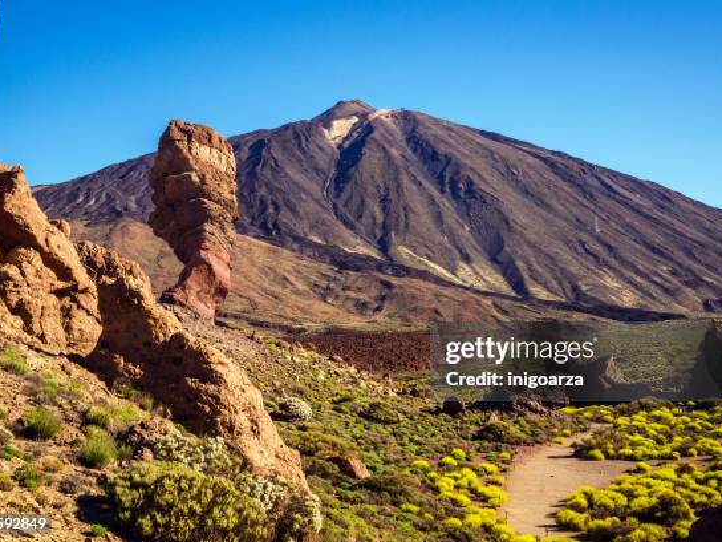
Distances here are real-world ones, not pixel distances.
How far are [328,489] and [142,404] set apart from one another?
7054 millimetres

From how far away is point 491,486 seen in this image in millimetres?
24578

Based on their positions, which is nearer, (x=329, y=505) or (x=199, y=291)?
(x=329, y=505)

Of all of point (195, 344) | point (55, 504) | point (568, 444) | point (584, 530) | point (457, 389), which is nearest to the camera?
point (55, 504)

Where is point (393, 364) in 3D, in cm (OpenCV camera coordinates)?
(317, 914, 6440)

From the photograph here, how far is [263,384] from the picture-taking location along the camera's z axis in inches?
1206

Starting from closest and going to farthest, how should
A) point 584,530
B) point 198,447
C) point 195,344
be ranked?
point 198,447 → point 195,344 → point 584,530

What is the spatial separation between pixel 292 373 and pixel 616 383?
2908 cm

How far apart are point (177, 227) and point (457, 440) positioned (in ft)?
68.7

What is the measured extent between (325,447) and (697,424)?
91.9 ft

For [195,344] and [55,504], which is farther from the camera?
[195,344]

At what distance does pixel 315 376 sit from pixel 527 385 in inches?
729

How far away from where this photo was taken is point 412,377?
186ft

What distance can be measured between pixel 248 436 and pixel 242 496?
3.00m

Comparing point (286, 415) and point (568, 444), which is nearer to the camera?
point (286, 415)

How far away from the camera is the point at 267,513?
10.7 metres

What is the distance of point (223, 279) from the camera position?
39.9m

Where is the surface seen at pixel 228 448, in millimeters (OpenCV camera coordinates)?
(-2470, 3312, 12306)

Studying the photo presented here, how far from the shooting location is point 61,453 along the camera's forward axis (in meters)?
9.82

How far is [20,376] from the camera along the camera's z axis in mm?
11480

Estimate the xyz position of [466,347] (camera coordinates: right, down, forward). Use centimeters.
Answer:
(1082, 783, 6769)

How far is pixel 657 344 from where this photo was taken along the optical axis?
69442mm

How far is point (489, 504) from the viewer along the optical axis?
22919mm
